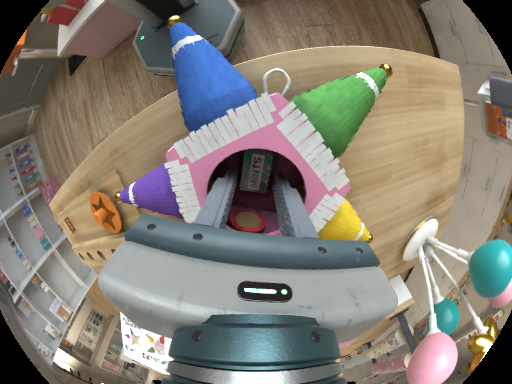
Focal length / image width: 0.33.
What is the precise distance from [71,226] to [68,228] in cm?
1.6

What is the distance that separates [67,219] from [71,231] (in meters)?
0.042

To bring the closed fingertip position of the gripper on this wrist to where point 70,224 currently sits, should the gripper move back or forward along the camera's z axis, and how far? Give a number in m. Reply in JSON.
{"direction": "forward", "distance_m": 0.098}

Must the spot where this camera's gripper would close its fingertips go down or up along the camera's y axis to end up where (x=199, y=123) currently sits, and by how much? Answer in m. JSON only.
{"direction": "up", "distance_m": 0.043}

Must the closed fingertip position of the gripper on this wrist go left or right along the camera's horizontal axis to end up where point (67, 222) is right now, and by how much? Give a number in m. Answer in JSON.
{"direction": "left", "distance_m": 0.609}

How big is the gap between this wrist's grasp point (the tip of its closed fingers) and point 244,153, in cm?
4.6

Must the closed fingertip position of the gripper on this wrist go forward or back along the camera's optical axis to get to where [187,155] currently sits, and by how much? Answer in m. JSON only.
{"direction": "back", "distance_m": 0.073}

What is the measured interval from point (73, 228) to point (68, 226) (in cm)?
2.1

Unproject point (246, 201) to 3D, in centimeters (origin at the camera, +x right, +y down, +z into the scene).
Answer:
(-1.5, 1.5, 26.5)

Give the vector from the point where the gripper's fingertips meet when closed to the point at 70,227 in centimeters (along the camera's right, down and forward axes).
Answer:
(-60.2, 13.3, 9.5)

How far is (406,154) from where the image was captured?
0.224m

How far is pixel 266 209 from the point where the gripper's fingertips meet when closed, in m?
0.080

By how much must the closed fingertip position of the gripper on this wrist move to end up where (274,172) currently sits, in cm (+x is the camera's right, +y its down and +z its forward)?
(2.7, -1.0, 3.6)

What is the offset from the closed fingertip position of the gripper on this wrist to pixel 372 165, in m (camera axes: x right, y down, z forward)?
(0.197, -0.027, 0.030)

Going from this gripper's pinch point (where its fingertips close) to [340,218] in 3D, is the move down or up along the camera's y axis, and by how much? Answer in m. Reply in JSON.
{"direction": "down", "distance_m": 0.049}

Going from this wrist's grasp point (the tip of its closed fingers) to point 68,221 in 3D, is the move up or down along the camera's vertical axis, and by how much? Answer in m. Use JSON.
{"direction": "down", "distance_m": 0.114}

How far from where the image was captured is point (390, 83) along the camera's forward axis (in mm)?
173

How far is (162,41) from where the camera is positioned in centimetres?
49.1

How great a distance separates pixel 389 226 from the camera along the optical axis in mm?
298

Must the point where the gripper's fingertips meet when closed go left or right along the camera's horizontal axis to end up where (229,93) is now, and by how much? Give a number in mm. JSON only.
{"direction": "left", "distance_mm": 22}
